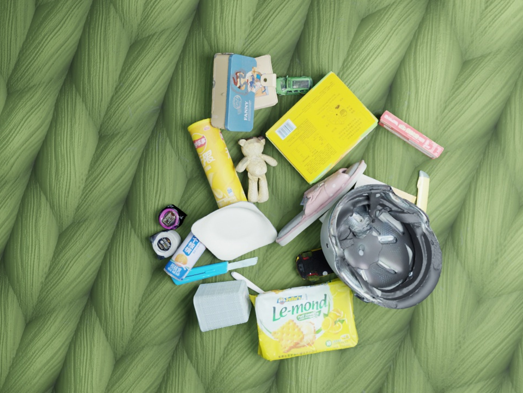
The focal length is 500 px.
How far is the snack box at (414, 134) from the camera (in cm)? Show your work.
Edges: (380, 115), (440, 155)
Real size parallel to the image plane ≈ 16.0 cm
Size in pixels = √((440 - 380)² + (155 - 115)²) = 72 px
Distance = focal length × real size / size in pixels = 500 × 16.0 / 72 = 111.1 cm
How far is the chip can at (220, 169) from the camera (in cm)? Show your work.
Edges: (200, 120), (232, 203)
Real size parallel to the image plane ≈ 20.8 cm
Size in pixels = √((232 - 200)² + (203 - 120)²) = 89 px
Distance = focal length × real size / size in pixels = 500 × 20.8 / 89 = 116.9 cm
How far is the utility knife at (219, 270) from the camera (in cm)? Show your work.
Edges: (172, 280), (257, 258)
Real size parallel to the image plane ≈ 21.2 cm
Size in pixels = √((257 - 172)² + (280 - 258)²) = 88 px
Distance = focal length × real size / size in pixels = 500 × 21.2 / 88 = 120.5 cm
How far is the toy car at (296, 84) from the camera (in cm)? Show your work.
Edges: (276, 86), (312, 84)
Real size parallel to the image plane ≈ 8.6 cm
Size in pixels = √((312 - 276)² + (86 - 84)²) = 36 px
Distance = focal length × real size / size in pixels = 500 × 8.6 / 36 = 119.4 cm
